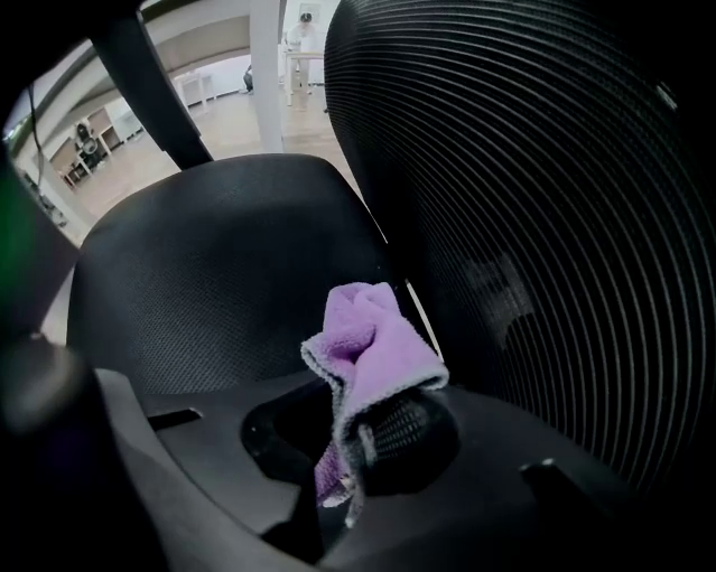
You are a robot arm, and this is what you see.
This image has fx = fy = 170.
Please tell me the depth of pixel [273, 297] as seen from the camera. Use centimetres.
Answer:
~11.5 centimetres
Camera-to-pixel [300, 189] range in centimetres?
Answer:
~15.3 centimetres
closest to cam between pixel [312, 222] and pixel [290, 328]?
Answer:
pixel [290, 328]
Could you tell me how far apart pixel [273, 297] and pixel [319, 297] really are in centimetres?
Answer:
~3.4 centimetres
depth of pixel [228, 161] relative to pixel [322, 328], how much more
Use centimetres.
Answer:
~2.2 centimetres
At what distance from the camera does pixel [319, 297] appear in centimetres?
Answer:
~12.5 centimetres
